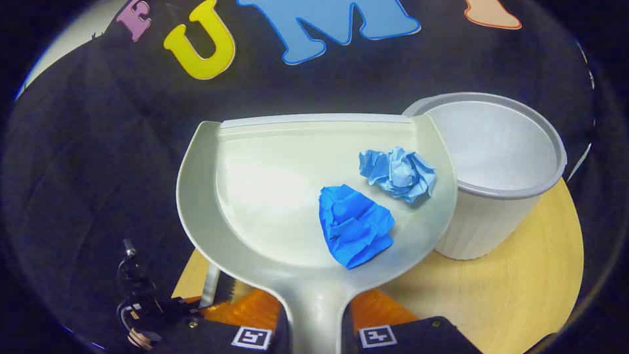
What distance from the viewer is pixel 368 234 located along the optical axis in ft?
0.44

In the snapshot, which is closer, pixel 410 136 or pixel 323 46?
pixel 410 136

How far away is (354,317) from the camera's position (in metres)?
0.08

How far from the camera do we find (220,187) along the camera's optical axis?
0.17 m

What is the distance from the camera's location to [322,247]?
0.475 ft

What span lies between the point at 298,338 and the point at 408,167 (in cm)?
14.2

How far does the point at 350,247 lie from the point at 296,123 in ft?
0.40

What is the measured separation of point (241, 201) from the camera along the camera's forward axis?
0.533ft

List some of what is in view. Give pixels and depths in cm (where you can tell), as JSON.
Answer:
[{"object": "white ribbed garbage bin", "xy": [490, 174]}, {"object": "pale plastic dustpan", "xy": [288, 186], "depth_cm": 16.7}]

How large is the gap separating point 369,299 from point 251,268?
75mm

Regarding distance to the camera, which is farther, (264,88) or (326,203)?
(264,88)

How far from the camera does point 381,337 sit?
5.7 centimetres

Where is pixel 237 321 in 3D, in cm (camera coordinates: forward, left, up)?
(7.4, 3.6, -7.4)

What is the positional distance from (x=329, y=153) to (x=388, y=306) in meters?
0.13

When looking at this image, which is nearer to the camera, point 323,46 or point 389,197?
point 389,197

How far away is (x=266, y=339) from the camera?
0.189 feet

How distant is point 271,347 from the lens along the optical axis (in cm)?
5.5

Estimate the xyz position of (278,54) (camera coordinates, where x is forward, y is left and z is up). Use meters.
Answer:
(0.491, 0.093, 0.375)
